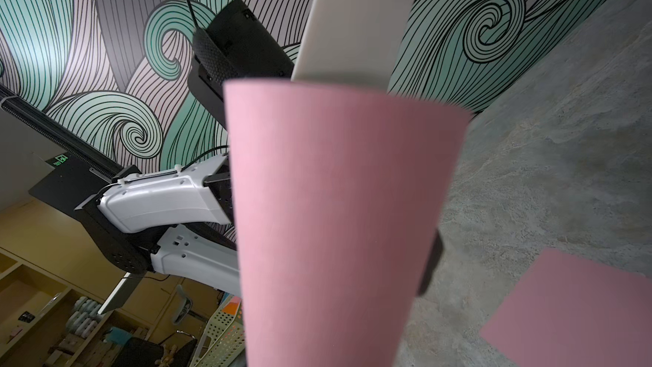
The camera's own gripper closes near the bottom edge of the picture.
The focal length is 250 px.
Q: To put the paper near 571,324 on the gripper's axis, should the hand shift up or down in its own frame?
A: down
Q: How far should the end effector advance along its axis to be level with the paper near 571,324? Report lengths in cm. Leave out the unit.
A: 10.3
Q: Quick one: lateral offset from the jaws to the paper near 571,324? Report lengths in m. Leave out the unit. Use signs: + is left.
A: -0.244
